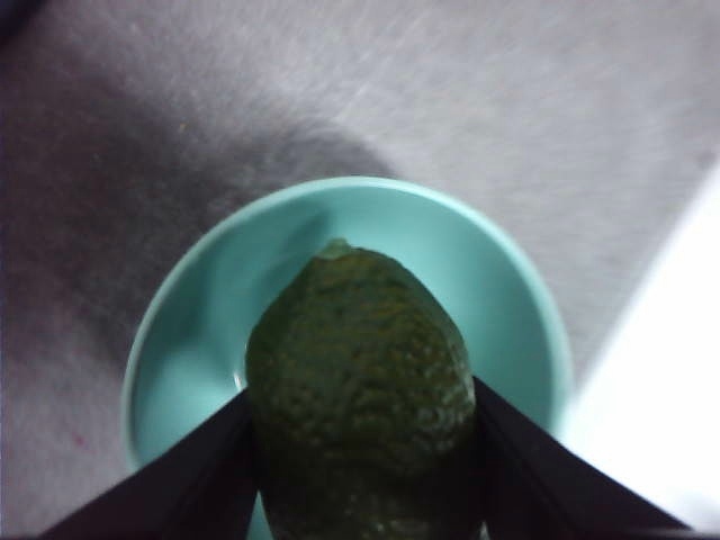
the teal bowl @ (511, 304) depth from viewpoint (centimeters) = 16.6
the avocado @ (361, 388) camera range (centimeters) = 8.8
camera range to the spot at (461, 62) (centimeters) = 20.7
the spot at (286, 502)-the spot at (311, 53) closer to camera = spot at (286, 502)
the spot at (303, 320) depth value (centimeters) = 10.7
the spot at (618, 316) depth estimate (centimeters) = 22.9
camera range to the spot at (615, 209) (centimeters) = 22.7
